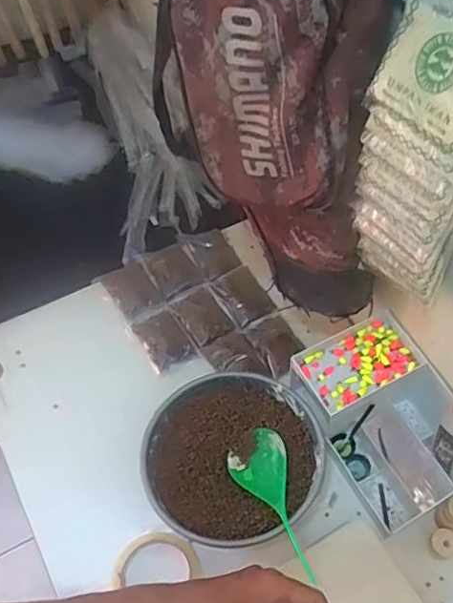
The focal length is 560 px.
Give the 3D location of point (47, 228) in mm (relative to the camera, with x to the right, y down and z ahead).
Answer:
(-291, -116, 967)

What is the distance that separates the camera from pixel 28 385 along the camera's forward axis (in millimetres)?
817

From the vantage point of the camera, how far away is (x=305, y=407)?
62.4cm

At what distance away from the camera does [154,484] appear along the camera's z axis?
598mm

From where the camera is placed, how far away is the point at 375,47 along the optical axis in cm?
43.4

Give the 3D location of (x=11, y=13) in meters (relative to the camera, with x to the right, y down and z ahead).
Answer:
(-0.388, -0.523, 1.130)

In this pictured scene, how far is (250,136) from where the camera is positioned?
1.698 feet

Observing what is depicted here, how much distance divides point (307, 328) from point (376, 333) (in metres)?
0.124

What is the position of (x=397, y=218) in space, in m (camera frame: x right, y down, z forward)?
(0.152, -0.074, 0.493)

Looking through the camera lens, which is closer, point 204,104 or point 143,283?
point 204,104

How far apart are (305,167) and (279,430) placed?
30.4 centimetres

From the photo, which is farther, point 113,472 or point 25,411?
point 113,472

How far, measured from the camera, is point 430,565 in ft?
2.009

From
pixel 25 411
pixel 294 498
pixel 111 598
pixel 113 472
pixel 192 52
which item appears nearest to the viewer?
pixel 111 598

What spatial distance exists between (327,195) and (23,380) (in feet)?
1.698

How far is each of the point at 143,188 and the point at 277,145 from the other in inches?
18.09

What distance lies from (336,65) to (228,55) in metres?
0.086

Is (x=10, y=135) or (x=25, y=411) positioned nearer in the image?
(x=25, y=411)

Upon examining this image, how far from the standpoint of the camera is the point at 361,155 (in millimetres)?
488

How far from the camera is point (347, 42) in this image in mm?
431

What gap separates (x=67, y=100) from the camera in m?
1.063

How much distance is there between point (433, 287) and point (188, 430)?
0.314 meters

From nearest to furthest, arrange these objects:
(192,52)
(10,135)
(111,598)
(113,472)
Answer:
(111,598) < (192,52) < (113,472) < (10,135)
